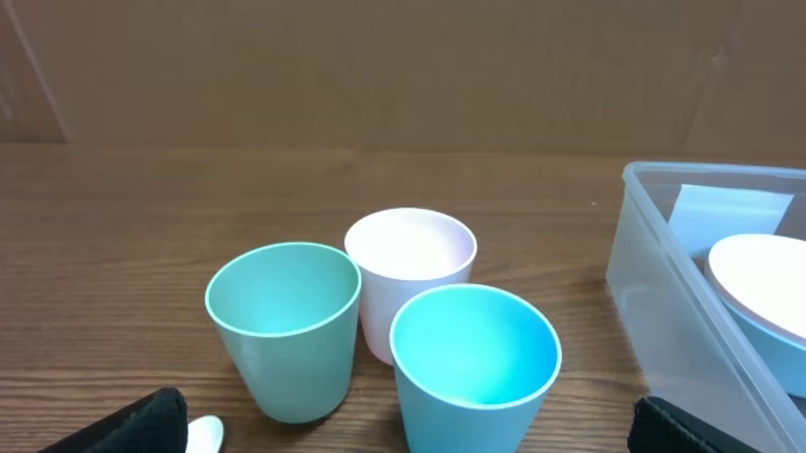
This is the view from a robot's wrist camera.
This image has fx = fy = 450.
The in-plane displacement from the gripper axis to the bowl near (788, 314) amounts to 22 centimeters to the right and 8 centimeters down.
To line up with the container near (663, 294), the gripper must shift right.
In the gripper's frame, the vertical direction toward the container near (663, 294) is down.
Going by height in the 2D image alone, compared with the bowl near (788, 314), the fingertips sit lower.
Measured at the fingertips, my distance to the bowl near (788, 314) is 28 centimeters.
